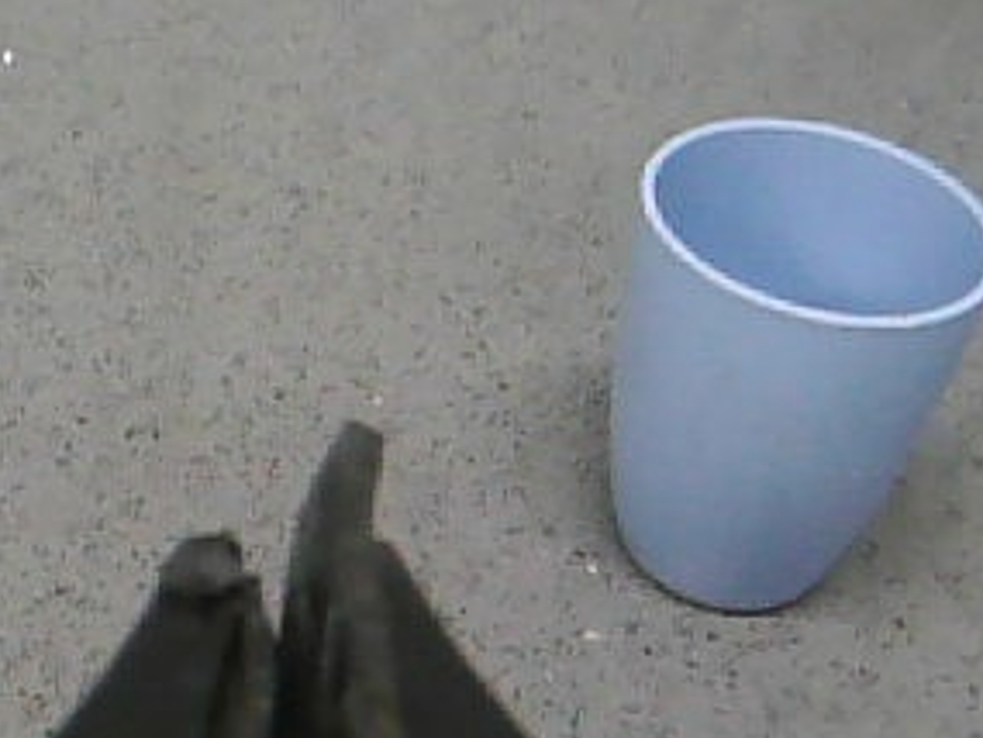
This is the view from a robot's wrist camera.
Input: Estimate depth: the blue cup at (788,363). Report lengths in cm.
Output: 35.6 centimeters.
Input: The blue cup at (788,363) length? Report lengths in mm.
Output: 119 millimeters.
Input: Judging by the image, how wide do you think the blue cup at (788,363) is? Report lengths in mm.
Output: 71 millimeters.
